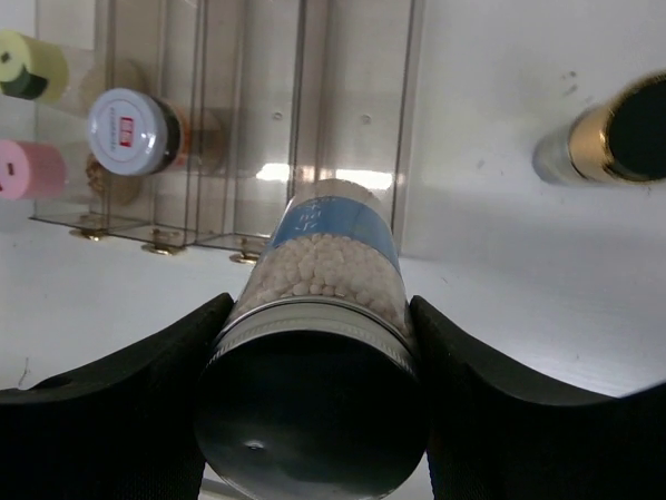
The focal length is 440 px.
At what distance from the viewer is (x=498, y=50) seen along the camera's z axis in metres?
0.325

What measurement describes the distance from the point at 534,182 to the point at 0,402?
34.8cm

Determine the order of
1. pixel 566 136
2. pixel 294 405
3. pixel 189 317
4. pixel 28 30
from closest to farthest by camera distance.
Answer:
1. pixel 294 405
2. pixel 189 317
3. pixel 566 136
4. pixel 28 30

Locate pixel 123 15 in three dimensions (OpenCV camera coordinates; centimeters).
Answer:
(-19.8, -22.1, 40.7)

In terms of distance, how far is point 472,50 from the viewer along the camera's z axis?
0.329 m

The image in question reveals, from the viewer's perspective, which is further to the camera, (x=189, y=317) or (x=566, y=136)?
(x=566, y=136)

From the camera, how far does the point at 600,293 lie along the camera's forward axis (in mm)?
328

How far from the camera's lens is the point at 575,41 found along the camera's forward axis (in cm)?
31.0

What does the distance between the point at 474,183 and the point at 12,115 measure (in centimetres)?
47.5

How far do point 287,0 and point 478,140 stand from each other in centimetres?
19.7

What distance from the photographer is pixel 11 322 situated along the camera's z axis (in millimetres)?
504

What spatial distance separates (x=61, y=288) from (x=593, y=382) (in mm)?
522

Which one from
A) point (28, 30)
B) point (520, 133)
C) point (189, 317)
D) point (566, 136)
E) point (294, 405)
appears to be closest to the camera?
point (294, 405)

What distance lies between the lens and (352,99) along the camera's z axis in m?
0.360

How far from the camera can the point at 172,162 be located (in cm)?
33.4

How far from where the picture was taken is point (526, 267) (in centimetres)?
34.1

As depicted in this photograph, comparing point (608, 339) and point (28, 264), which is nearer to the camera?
point (608, 339)

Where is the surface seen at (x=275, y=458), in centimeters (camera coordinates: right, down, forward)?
(-1.3, 4.7, 10.0)

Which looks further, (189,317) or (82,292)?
(82,292)

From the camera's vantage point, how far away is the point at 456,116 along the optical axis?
1.114 feet

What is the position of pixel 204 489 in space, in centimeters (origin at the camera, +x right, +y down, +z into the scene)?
(-13.5, 25.1, 45.7)

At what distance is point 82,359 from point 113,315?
71mm

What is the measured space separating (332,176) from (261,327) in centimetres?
29.0
